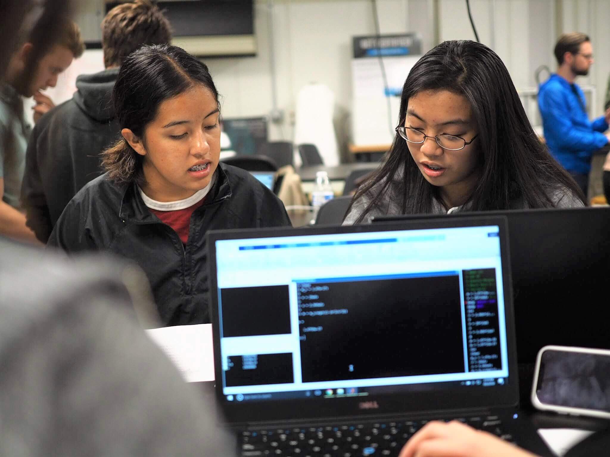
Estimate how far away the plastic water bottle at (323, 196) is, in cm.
331.6
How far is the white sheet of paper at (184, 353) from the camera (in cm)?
122.0
